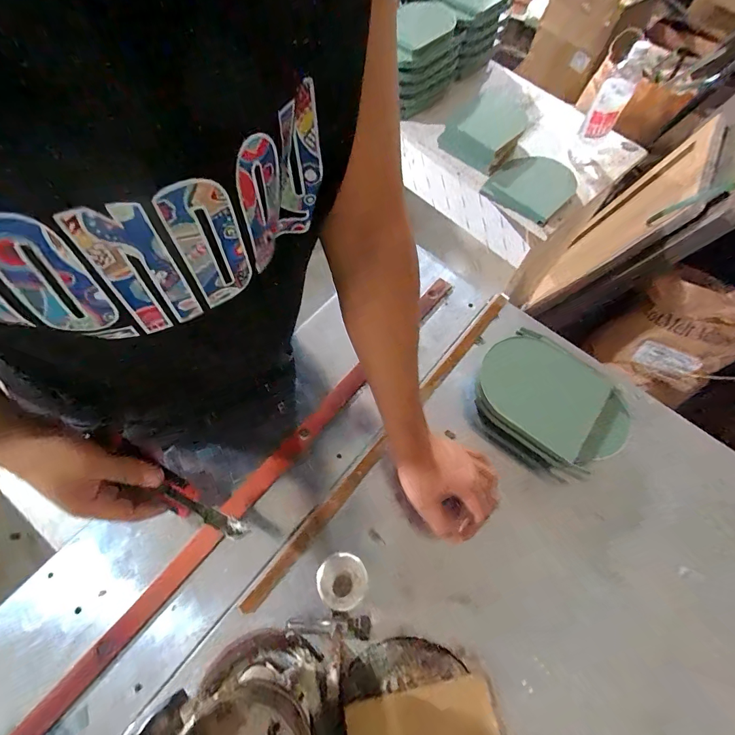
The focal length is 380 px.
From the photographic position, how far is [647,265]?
124.4 centimetres

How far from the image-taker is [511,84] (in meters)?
1.02

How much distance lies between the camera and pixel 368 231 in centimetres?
36.5

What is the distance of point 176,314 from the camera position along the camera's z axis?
10.34 inches

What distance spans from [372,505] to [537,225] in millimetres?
682

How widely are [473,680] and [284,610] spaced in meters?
0.24

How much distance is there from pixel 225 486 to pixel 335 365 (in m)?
0.26

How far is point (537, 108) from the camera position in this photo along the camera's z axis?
3.293ft

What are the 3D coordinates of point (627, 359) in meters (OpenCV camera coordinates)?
(0.954, -0.028, 1.400)

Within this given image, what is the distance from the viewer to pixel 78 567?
492 mm

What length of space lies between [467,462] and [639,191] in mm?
1414

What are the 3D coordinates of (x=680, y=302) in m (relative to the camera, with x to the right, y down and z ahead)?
(0.928, -0.193, 1.130)

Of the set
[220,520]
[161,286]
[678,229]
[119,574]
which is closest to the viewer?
[161,286]

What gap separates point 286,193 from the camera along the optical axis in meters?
0.28

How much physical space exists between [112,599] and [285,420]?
1.010ft

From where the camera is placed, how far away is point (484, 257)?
5.531ft

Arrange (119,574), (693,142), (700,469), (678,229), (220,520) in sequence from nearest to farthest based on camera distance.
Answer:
(220,520) < (119,574) < (700,469) < (678,229) < (693,142)

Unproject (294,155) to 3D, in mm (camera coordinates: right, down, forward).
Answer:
(-50, -145, 261)

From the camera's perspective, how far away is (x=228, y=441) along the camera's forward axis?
564 millimetres

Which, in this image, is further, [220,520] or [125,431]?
[125,431]

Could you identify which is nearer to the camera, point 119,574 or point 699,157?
point 119,574

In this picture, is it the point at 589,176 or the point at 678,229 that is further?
the point at 678,229

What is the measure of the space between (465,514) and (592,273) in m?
1.42
